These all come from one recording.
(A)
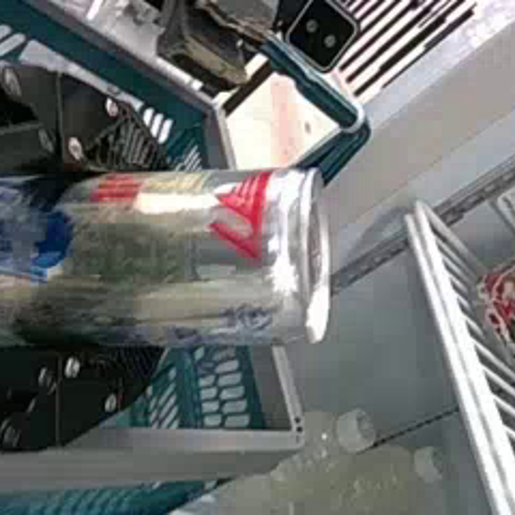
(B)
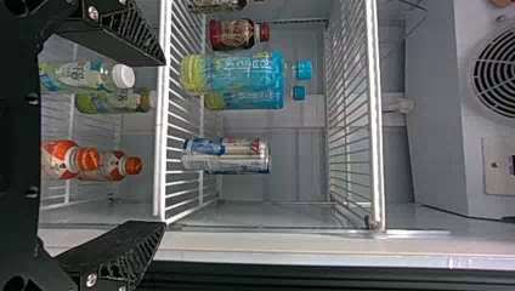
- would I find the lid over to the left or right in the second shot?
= left
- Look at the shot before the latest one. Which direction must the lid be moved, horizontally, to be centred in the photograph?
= left
